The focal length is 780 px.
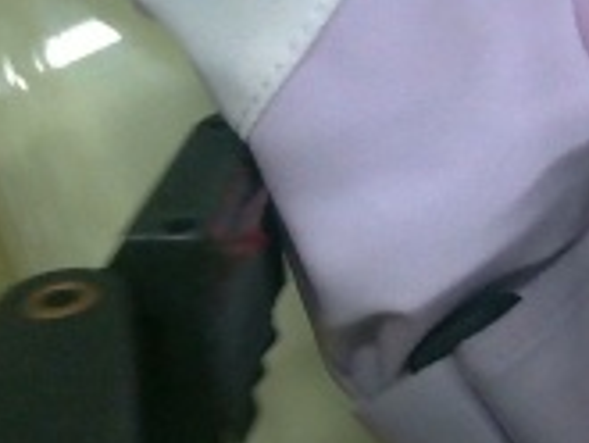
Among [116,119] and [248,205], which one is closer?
[248,205]

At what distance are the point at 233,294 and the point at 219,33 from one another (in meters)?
0.024

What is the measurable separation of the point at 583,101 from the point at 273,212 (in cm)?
3.6

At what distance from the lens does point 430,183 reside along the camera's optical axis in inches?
3.11

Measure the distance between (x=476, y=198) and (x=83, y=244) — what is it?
92 millimetres

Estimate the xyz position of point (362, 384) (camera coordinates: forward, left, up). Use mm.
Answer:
(90, -8, -18)

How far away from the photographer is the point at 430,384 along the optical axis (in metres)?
0.084

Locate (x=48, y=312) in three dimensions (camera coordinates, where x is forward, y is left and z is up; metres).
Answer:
(0.067, 0.020, -0.007)

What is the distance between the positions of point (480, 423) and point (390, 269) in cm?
2.0

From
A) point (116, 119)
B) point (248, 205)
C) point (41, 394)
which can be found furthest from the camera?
point (116, 119)

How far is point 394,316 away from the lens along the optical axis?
8.3 centimetres

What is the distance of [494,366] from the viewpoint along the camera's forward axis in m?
0.083

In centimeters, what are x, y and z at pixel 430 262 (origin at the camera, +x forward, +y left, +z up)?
(8.1, -1.4, -0.4)

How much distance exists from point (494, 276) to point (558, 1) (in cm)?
3.3

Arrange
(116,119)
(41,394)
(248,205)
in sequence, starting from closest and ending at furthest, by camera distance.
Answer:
1. (41,394)
2. (248,205)
3. (116,119)

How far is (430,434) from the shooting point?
86 millimetres

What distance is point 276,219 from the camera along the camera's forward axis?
0.082 metres

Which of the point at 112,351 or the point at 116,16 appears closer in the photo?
the point at 112,351

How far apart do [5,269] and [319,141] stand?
0.309 feet

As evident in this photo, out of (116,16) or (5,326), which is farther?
(116,16)

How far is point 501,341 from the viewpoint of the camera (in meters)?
0.083

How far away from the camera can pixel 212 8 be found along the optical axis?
7.2 centimetres

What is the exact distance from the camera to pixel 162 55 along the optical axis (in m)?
0.154
